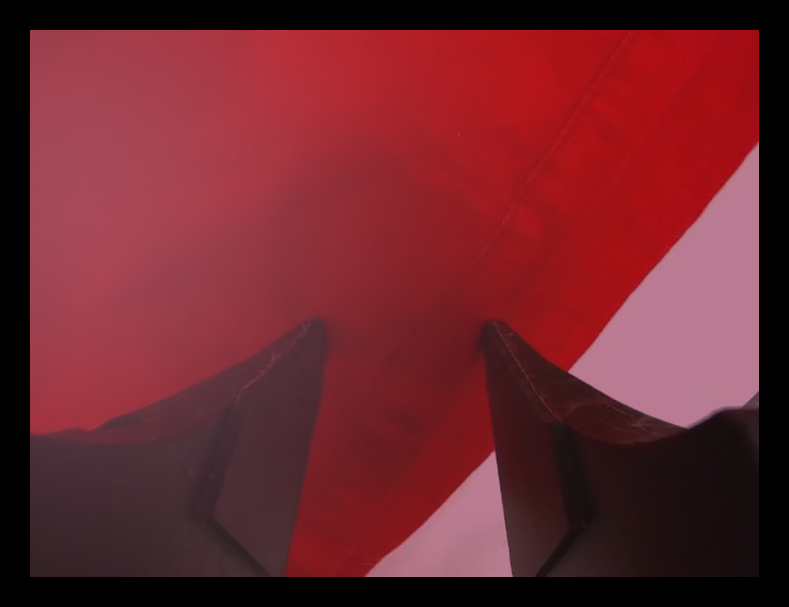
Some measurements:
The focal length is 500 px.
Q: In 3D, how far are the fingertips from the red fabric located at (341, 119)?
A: About 6.3 centimeters.
